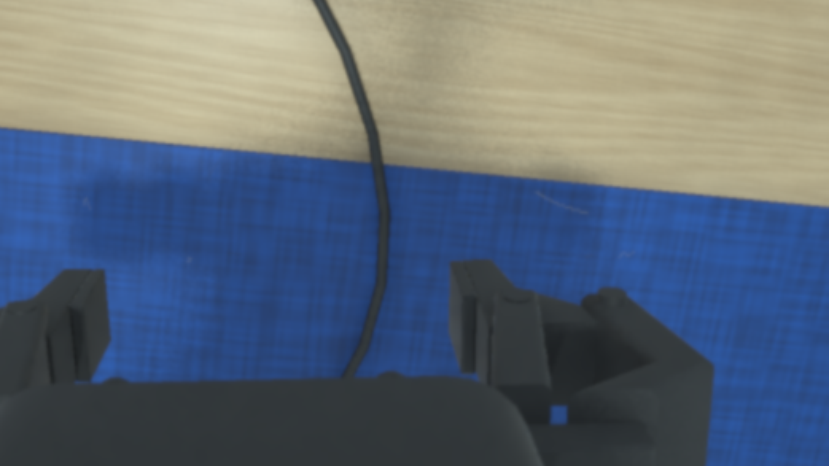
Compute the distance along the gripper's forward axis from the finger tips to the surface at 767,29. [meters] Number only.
0.118

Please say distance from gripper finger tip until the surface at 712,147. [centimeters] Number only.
17.5

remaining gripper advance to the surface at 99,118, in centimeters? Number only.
11.2

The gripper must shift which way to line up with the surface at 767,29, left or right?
right

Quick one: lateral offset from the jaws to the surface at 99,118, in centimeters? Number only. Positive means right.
-6.0

